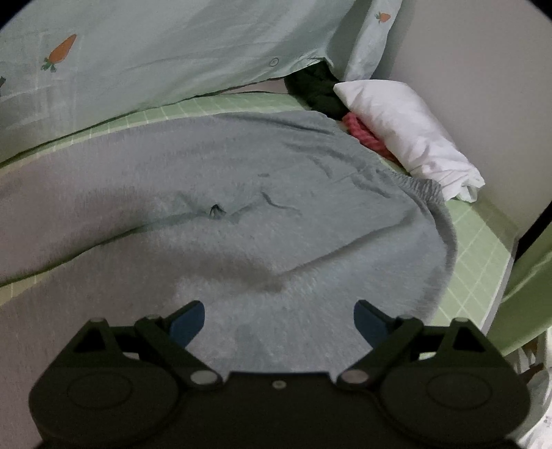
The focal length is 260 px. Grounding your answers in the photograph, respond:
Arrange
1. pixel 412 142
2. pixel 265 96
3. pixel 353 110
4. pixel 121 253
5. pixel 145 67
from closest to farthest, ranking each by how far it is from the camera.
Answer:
pixel 121 253 < pixel 145 67 < pixel 412 142 < pixel 353 110 < pixel 265 96

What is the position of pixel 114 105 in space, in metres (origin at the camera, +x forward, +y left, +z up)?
(0.348, 0.309, 0.250)

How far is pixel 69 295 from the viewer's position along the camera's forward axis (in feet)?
0.57

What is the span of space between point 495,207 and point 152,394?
736mm

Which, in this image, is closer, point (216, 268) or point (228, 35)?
point (216, 268)

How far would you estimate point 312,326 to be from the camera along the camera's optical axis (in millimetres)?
215

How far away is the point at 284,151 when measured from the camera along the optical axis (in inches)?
15.61

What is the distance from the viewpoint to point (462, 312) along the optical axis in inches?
10.11

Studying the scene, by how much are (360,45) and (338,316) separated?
606 mm

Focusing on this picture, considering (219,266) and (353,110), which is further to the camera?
(353,110)

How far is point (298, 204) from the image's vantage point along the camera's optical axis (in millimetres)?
315

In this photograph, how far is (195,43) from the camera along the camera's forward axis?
0.34 metres

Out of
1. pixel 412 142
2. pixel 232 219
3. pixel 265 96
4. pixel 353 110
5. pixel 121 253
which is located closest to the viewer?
pixel 121 253

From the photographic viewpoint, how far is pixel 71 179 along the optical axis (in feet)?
0.89

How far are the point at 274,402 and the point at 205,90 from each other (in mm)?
568

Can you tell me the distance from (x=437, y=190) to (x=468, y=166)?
0.13 meters

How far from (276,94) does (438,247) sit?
21.20 inches

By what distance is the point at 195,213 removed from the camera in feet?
0.87

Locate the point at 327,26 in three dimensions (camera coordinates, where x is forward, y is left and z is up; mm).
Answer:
(474, -116, 542)

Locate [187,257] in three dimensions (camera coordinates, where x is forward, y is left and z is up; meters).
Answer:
(0.232, 0.089, -0.016)

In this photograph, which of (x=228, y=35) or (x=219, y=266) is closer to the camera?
(x=219, y=266)

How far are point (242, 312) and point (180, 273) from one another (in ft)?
0.22

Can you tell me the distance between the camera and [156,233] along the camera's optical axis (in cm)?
24.0
